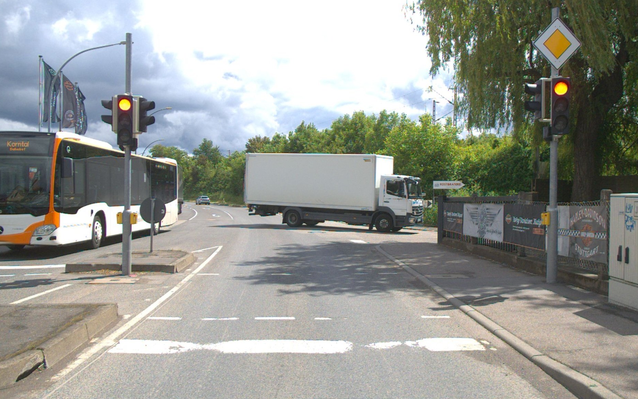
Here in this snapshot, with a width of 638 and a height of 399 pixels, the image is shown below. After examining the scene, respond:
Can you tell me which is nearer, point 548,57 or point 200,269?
point 548,57

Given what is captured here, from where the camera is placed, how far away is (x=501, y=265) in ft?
37.3

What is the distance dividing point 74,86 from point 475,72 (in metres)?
23.8

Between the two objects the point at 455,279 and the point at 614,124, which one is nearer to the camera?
the point at 455,279

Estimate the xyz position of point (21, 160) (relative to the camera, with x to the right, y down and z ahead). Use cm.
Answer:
(-710, -89, 1334)

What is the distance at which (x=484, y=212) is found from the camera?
13.3 m

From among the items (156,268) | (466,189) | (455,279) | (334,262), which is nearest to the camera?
(455,279)

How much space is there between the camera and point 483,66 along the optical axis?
16.0 metres

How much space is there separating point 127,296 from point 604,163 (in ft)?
60.3

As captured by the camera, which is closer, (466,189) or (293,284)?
(293,284)

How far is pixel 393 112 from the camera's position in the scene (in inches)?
1618

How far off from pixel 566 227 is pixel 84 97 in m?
33.4

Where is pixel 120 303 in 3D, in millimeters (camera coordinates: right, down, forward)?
(-2763, 1377, 7781)

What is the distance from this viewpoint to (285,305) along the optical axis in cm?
770

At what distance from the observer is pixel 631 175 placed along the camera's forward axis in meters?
19.7

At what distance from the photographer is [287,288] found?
9130 millimetres

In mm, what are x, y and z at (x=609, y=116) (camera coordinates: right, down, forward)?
(10653, -2895, 20128)

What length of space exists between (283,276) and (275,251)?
15.6 ft

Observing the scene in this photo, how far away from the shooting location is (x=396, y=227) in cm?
2773

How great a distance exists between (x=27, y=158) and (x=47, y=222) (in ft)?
5.16

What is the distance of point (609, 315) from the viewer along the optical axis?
6495mm

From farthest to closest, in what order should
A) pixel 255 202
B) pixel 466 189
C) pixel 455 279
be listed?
pixel 466 189
pixel 255 202
pixel 455 279

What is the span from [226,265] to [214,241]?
6.69 m
